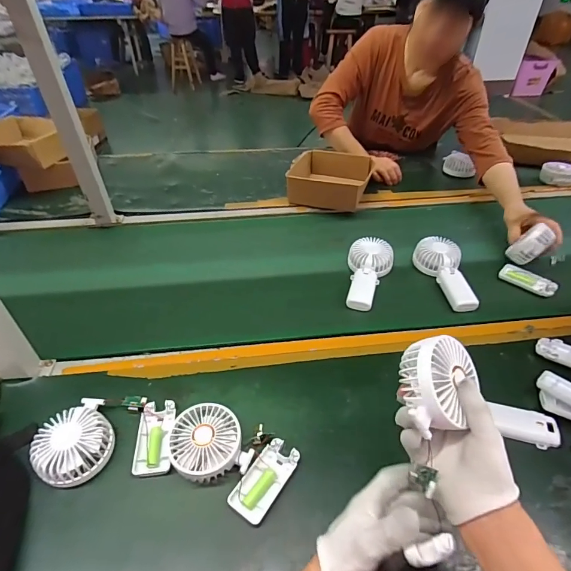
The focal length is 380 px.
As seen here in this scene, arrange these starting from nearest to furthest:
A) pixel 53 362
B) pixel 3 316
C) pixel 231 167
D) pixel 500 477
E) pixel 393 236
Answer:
pixel 500 477 → pixel 3 316 → pixel 53 362 → pixel 393 236 → pixel 231 167

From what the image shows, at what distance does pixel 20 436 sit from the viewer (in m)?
0.492

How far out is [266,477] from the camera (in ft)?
1.485

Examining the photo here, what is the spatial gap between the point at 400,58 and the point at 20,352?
1.129m

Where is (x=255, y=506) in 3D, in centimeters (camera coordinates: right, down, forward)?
(-3.4, 25.4, 43.3)

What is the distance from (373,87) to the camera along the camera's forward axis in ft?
3.595

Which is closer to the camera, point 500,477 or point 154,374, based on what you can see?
point 500,477

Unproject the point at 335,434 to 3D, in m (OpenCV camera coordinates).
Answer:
(0.066, 0.197, 0.496)

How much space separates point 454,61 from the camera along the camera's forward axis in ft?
3.355

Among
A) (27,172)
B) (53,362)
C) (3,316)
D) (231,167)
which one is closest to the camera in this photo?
(3,316)

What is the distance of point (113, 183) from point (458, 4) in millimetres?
972

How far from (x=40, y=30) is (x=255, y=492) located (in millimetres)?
809

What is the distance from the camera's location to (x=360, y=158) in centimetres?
102.8

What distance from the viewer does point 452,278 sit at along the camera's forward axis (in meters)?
0.703

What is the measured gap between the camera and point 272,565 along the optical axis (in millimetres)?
398

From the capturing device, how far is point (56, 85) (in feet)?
2.300

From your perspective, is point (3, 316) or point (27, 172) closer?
point (3, 316)

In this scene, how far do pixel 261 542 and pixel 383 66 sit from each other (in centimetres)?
115.2

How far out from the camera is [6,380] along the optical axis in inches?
21.60

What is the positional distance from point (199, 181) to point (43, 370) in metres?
0.655

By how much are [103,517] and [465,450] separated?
0.399 m

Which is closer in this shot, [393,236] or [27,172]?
[393,236]

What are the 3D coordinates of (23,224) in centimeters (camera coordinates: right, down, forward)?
(-62.6, -14.7, 90.0)
